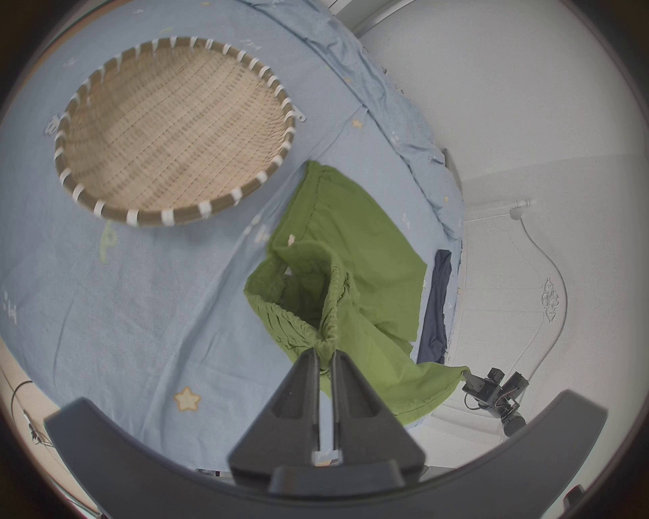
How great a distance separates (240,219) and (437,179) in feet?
2.46

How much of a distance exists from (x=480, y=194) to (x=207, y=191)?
6.045 ft

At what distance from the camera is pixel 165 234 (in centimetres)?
15.1

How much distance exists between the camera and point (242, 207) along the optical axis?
8.18 inches

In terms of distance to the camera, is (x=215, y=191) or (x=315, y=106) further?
(x=315, y=106)

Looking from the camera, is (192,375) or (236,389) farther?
(236,389)

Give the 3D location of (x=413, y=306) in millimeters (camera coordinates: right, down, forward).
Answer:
(263, 138, 479)

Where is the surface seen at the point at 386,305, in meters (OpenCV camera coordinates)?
(0.136, 0.101, 0.369)

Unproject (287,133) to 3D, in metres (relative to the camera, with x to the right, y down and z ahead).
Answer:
(-0.042, -0.142, 0.168)

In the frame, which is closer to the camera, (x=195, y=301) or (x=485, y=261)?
(x=195, y=301)

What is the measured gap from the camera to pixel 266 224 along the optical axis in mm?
226

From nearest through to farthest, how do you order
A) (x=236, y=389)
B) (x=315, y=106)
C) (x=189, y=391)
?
(x=189, y=391)
(x=236, y=389)
(x=315, y=106)

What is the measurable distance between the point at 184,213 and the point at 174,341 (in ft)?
0.49

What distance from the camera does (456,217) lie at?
2.422ft

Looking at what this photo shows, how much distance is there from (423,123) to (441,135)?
89.7 cm

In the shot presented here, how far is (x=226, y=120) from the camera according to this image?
0.615 feet

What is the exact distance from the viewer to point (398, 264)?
1.311ft

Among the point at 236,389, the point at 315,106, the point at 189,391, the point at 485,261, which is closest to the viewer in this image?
the point at 189,391

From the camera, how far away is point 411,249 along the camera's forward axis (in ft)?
1.56

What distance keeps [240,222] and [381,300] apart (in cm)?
30.5

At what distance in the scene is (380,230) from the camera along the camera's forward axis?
0.37m

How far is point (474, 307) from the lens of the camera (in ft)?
2.58

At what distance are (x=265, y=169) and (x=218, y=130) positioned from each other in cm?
13.4
